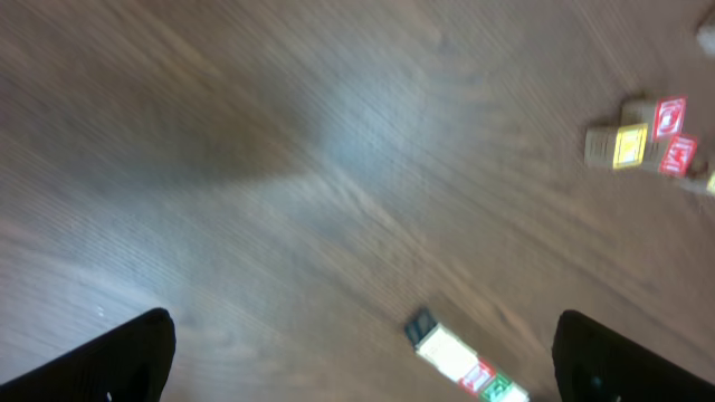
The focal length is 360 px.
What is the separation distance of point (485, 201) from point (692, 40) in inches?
9.07

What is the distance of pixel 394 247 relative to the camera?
0.30 metres

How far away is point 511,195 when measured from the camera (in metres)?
0.32

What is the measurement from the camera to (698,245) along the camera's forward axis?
399mm

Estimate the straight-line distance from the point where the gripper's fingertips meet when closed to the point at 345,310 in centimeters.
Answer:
22.5

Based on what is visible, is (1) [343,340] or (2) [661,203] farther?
(2) [661,203]

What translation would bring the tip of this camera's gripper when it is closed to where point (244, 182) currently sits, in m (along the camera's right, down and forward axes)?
(-0.081, -0.047, 0.162)

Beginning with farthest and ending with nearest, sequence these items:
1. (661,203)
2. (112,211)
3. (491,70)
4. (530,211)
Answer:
(661,203) > (530,211) > (491,70) > (112,211)

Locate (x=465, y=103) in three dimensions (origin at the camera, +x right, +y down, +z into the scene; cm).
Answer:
(8.2, -7.6, 28.0)

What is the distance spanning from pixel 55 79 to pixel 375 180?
0.21 metres

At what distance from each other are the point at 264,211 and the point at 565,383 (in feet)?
0.72

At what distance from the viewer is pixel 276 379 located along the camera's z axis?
0.32 metres

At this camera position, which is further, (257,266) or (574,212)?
(574,212)

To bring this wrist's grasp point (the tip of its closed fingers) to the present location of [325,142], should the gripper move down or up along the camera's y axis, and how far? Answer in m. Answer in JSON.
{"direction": "up", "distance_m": 0.077}

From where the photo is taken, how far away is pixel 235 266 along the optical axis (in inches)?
10.81

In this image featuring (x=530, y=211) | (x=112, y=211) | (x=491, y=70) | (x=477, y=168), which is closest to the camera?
(x=112, y=211)

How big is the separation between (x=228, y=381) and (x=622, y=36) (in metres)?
0.44

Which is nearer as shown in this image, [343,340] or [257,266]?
[257,266]

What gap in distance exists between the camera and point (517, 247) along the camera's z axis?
33.6cm

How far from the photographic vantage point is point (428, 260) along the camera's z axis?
1.037 ft

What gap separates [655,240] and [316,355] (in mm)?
368

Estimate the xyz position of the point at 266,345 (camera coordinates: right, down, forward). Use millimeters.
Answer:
(-78, 120, 303)

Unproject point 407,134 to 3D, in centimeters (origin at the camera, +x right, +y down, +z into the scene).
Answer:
(3.6, -5.1, 27.6)

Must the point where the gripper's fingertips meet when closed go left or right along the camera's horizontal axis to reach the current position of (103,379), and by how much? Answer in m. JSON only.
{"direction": "left", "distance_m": 0.047}

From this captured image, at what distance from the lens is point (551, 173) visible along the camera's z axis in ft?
1.05

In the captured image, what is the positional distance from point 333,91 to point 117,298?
0.22 metres

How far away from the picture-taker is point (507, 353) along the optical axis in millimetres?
376
